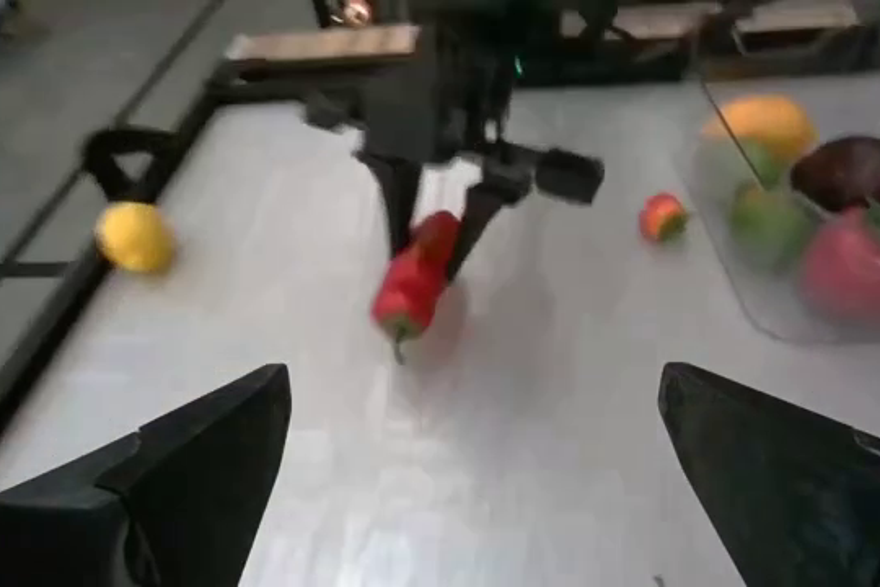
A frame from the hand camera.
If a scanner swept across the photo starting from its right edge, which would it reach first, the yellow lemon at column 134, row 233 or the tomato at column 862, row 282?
the tomato

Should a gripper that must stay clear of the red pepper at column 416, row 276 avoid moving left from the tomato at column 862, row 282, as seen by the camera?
yes

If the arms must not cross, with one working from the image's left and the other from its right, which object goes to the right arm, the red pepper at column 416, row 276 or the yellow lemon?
the red pepper

